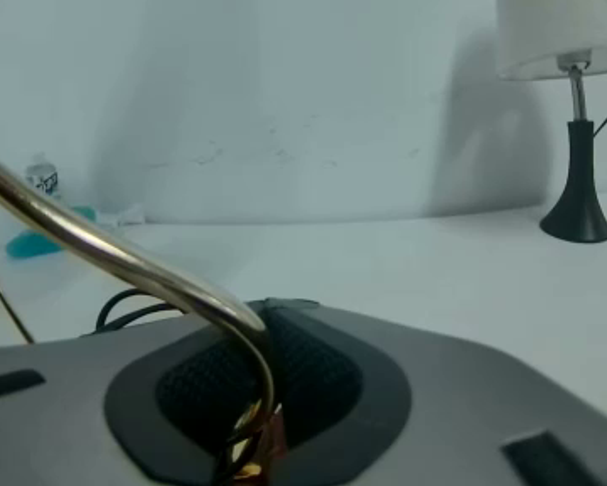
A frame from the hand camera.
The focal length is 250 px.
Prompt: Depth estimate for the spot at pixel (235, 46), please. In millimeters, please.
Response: 329mm

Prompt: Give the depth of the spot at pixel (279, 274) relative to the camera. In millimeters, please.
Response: 275mm

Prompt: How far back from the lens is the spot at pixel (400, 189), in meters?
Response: 0.387m

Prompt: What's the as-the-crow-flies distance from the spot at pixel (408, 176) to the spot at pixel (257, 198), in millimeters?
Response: 251mm

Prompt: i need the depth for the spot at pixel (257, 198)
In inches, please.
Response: 16.9in

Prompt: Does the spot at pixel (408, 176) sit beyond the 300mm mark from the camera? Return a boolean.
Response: True

